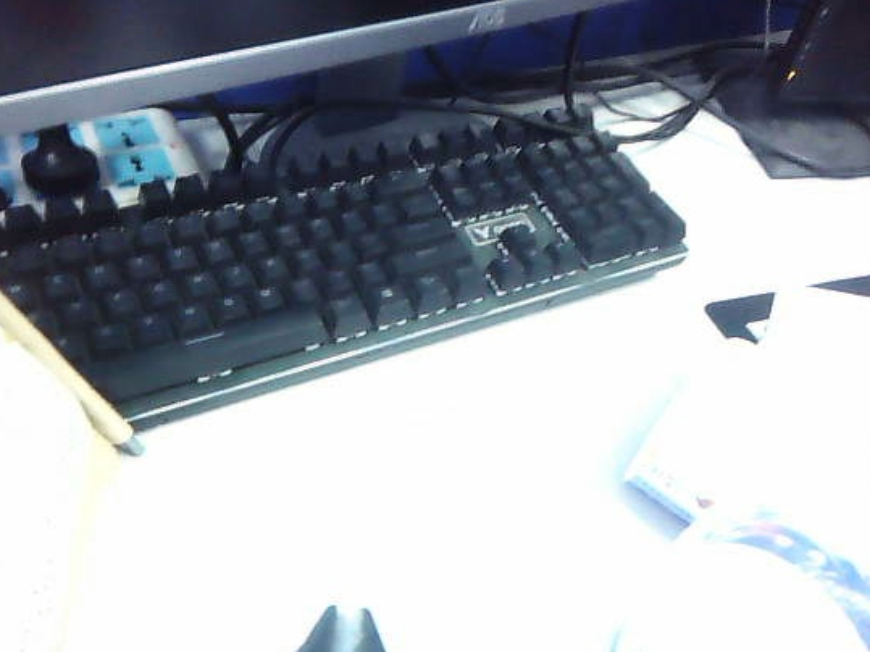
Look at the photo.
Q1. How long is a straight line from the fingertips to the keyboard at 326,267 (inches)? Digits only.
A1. 12.1

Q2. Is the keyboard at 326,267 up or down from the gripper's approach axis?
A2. down

